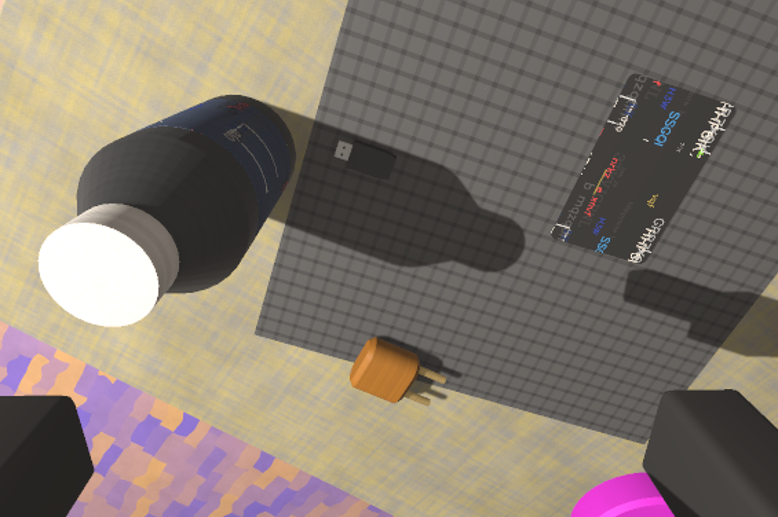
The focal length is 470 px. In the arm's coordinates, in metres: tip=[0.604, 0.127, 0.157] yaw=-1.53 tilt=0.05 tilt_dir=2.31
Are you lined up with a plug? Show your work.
Plug: pixel (366, 158)
Going straight down, the gripper lands at: (380, 160)
Offset right in the image ≈ -0.007 m
Offset up in the image ≈ 0.001 m
Image right, in the arm's axes = (cos(yaw), sin(yaw)) = (cos(-1.53), sin(-1.53)) = (0.041, -0.999)
Image up, in the arm's axes = (-sin(yaw), cos(yaw)) = (0.999, 0.041)
Move = offset right × image right + offset up × image up = -0.007 × (0.041, -0.999) + 0.001 × (0.999, 0.041) = (0.001, 0.007) m
New position = tip + move = (0.604, 0.127) + (0.001, 0.007) = (0.605, 0.134) m
Length of the move = √(0.001² + 0.007²) = 0.007 m
Lined up (within 0.02 m)? 0.007 < 0.02, so yes
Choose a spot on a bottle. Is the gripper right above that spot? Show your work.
Bottle: pixel (168, 209)
Going straight down, the gripper lands at: (380, 160)
Offset right in the image ≈ -0.059 m
Offset up in the image ≈ 0.012 m (measured in the arm's xy plane; from this camera angle, the point appears below the landing spot)
Image right, in the arm's axes = (cos(yaw), sin(yaw)) = (cos(-1.53), sin(-1.53)) = (0.041, -0.999)
Image up, in the arm's axes = (-sin(yaw), cos(yaw)) = (0.999, 0.041)
Move = offset right × image right + offset up × image up = -0.059 × (0.041, -0.999) + 0.012 × (0.999, 0.041) = (0.010, 0.059) m
New position = tip + move = (0.604, 0.127) + (0.010, 0.059) = (0.614, 0.186) m
Length of the move = √(0.010² + 0.059²) = 0.060 m
Lined up (within 0.02 m)? 0.060 ≥ 0.02, so no
